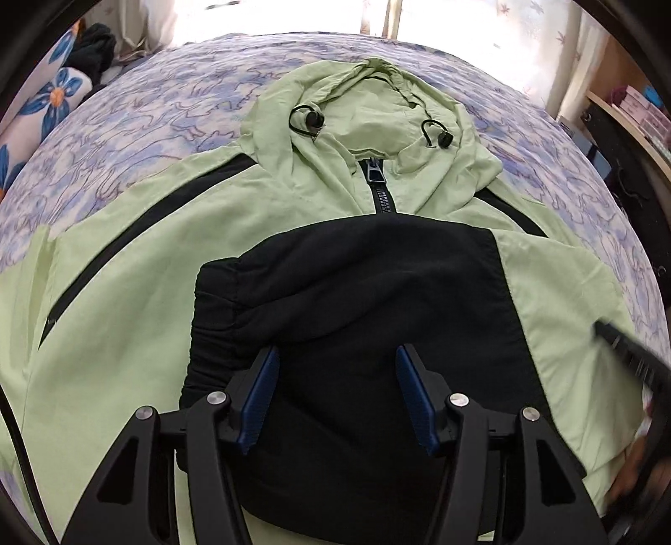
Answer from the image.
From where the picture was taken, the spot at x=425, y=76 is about 13.4 inches away.
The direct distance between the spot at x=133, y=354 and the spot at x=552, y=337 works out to 10.1 inches.
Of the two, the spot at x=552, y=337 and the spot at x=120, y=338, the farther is the spot at x=552, y=337.
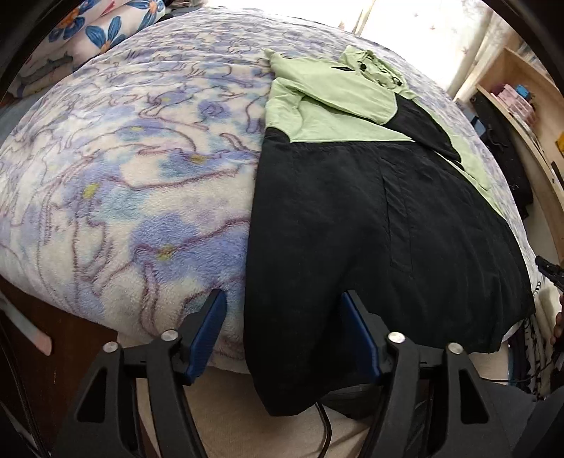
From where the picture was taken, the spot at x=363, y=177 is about 6.9 inches away.
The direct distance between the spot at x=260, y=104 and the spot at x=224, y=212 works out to 7.2 inches.
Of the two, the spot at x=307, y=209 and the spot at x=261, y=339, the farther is the spot at x=307, y=209.
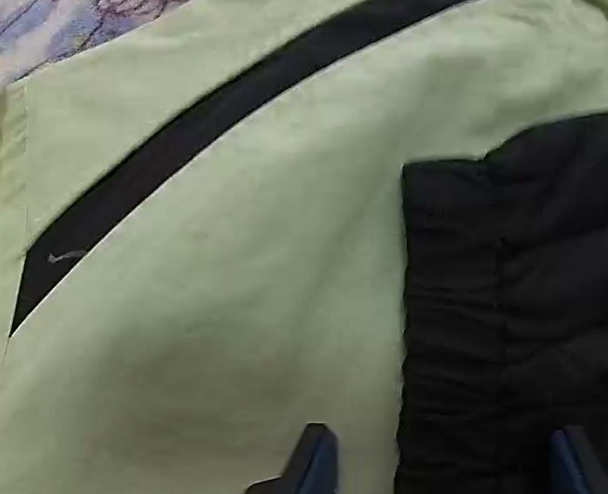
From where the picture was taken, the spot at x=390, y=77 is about 6.0 inches away.
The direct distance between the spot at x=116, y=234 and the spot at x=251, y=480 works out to 2.9 inches.
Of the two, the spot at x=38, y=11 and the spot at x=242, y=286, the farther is the spot at x=38, y=11.
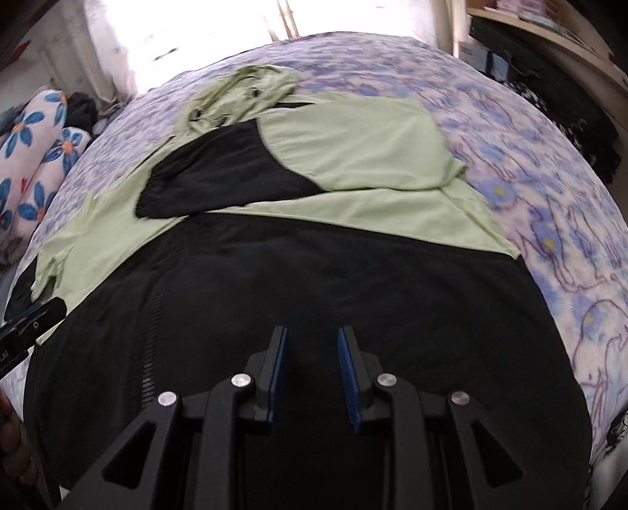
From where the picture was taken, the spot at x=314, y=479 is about 3.3 inches away.
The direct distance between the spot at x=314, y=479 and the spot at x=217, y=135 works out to 15.2 inches.
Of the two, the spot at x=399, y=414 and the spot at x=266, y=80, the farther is the spot at x=266, y=80.
